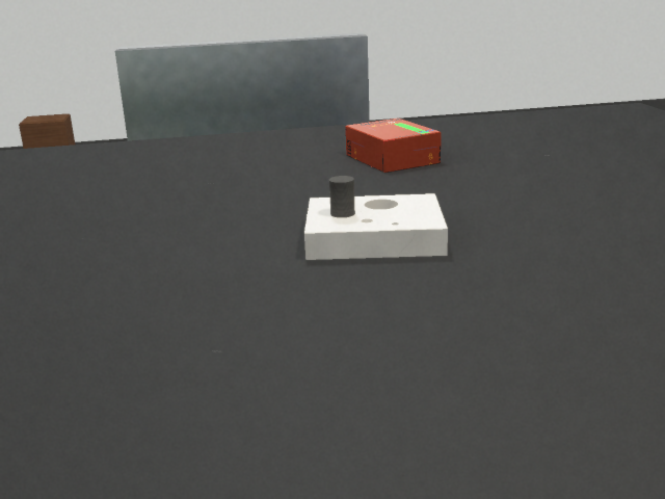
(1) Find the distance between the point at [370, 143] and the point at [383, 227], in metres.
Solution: 0.23
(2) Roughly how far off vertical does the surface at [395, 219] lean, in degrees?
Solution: 90
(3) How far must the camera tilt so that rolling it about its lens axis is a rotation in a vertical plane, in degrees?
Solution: 21
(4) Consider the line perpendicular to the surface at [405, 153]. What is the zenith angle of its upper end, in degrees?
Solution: 90
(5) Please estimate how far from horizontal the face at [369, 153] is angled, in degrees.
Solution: 90
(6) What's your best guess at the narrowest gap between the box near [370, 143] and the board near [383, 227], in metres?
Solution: 0.13
